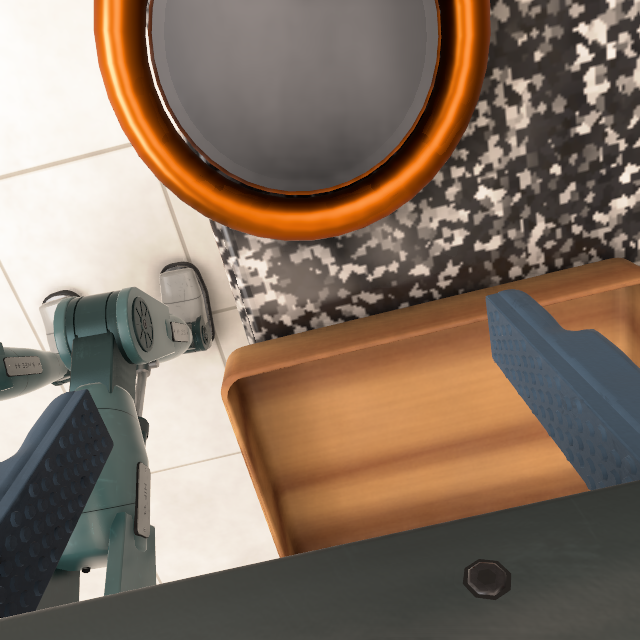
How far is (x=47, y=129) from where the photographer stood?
103.7 centimetres

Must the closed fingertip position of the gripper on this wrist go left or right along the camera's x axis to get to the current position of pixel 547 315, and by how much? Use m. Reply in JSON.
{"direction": "right", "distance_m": 0.061}

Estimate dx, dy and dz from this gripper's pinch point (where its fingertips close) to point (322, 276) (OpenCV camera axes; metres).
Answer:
(0.009, -0.033, 0.076)

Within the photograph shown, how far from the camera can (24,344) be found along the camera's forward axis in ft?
3.98

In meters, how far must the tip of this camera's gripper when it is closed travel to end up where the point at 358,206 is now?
0.07

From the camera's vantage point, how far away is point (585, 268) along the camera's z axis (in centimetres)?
22.5

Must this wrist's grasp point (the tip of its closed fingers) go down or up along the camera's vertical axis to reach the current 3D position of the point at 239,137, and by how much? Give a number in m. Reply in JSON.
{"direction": "up", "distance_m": 0.073}

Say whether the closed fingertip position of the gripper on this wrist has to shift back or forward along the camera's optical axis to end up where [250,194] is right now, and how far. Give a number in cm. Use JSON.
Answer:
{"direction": "forward", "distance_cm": 4.0}

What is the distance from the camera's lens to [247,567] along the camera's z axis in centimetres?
6.4

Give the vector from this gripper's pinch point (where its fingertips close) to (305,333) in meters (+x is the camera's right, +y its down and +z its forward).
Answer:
(0.002, -0.009, 0.079)

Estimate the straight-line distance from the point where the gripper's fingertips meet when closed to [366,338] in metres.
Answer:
0.07

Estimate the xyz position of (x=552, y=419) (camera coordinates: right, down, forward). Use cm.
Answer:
(4.9, 2.1, 11.5)

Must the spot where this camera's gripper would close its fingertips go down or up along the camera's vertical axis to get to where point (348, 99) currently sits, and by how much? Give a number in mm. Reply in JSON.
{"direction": "up", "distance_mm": 84}

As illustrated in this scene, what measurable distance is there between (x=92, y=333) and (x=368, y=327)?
1.776 feet

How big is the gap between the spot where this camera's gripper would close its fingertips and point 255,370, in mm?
63

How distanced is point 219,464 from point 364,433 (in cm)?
119.3

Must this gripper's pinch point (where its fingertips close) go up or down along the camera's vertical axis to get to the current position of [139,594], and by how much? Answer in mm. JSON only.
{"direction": "down", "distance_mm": 17}

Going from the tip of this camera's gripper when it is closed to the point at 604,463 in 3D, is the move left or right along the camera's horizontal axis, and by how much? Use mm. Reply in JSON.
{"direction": "right", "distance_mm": 57}

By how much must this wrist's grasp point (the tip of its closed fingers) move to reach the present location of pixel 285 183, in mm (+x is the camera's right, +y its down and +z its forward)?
(-4, -60, 28)

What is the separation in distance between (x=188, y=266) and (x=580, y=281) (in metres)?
1.01
